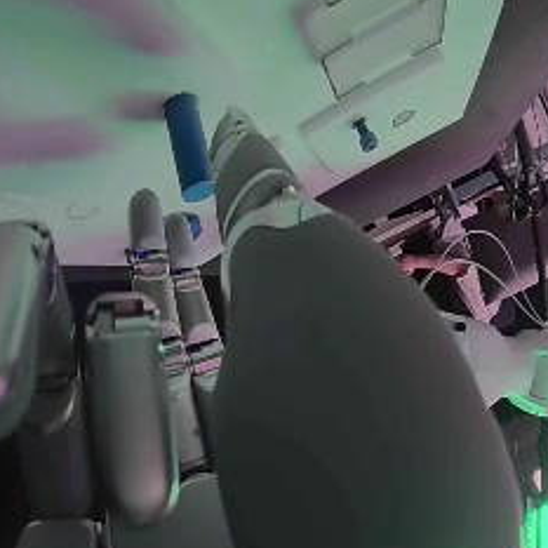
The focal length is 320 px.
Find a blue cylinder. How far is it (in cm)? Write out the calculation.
Location: (182, 111)
Endpoints: (178, 94), (200, 200)
Size in pixels = √((200 − 178)² + (200 − 94)²) = 108 px
Actual size ≈ 4.4 cm
Depth = focal length × actual size / size in pixels = 320 × 4.4 / 108 = 13.0 cm
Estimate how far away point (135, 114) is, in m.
0.145
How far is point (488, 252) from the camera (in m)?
1.248
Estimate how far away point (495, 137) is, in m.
0.434
